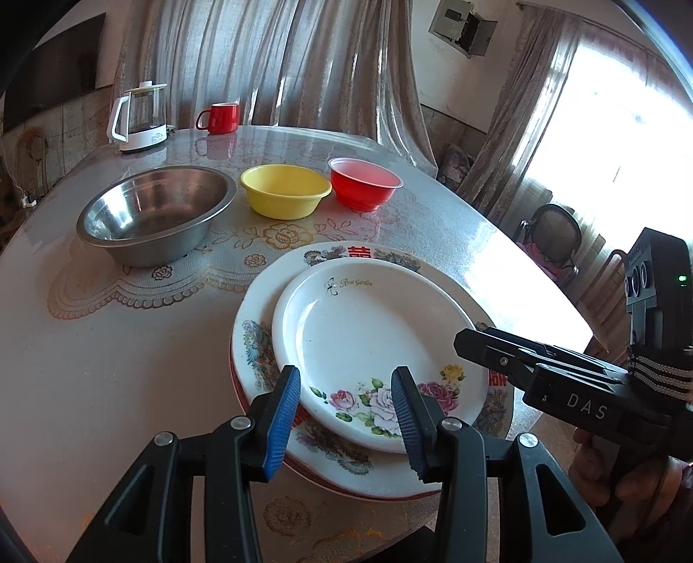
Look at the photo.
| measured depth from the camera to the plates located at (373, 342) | 187 mm. |
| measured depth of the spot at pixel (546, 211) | 1568 mm. |
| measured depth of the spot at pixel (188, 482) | 58 mm. |
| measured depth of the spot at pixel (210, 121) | 531 mm. |
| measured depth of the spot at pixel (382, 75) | 1315 mm. |
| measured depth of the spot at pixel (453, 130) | 2233 mm. |
